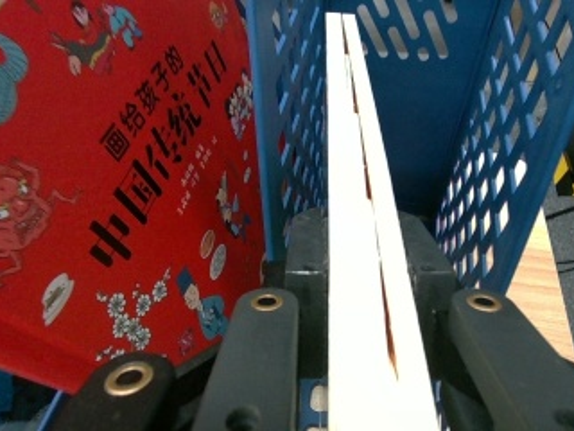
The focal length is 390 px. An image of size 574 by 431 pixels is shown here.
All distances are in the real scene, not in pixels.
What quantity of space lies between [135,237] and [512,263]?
12.2cm

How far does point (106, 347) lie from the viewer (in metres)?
0.120

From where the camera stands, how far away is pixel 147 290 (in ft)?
0.446

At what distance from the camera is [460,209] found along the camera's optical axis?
210mm

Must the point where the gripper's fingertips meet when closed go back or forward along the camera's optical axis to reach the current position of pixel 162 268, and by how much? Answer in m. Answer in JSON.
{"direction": "forward", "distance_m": 0.032}

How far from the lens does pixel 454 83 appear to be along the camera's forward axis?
0.207 metres

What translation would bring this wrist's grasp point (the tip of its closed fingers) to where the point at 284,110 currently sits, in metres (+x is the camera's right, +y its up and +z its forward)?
(-0.019, 0.043, 0.024)

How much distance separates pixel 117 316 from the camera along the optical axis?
0.124 meters

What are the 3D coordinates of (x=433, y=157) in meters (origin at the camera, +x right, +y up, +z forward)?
(0.097, 0.039, 0.251)

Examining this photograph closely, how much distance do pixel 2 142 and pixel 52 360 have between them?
0.180ft

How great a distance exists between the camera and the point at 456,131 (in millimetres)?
228

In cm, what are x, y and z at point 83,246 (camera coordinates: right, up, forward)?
(-5.6, -0.9, 11.3)

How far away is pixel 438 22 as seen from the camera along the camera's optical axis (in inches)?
7.26

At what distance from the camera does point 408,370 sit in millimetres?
62

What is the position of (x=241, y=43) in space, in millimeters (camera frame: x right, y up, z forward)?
(-22, 86, 197)

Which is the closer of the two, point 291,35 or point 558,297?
point 291,35

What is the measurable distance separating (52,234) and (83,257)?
0.45 inches

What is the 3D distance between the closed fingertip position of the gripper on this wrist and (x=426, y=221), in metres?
0.204

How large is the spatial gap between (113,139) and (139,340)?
0.213 feet

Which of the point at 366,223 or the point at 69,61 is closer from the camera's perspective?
the point at 366,223

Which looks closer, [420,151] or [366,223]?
[366,223]

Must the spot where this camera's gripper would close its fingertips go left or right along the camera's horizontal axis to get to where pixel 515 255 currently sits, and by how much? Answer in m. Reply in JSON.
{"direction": "right", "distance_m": 0.054}

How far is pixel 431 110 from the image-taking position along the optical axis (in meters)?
0.223

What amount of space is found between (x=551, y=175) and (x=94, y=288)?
132 mm

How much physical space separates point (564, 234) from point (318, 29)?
3.454 feet

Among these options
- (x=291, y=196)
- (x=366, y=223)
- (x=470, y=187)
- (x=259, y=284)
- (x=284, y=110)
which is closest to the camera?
(x=366, y=223)

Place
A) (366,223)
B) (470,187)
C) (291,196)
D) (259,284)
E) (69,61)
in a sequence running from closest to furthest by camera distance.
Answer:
(366,223), (69,61), (291,196), (470,187), (259,284)
